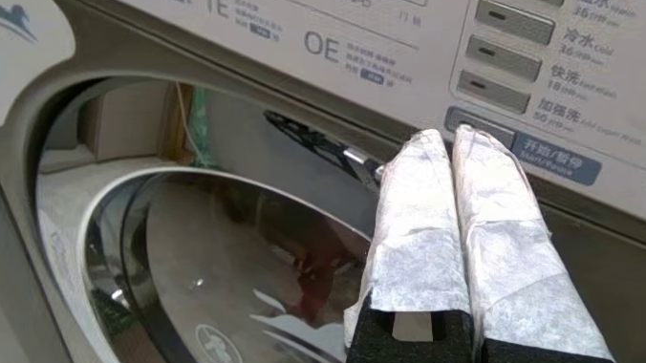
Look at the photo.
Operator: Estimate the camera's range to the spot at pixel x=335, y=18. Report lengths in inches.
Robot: The spot at pixel x=335, y=18 sits about 9.4 in away.
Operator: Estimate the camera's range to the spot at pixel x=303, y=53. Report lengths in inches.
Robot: Estimated at 10.2 in.
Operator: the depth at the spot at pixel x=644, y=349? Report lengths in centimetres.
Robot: Roughly 26.8 cm.
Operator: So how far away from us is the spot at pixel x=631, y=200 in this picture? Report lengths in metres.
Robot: I'd say 0.222 m.
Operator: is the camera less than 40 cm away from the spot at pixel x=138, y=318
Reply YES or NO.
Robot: NO
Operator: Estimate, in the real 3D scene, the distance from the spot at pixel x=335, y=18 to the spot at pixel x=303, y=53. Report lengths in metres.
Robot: They're about 0.026 m apart.
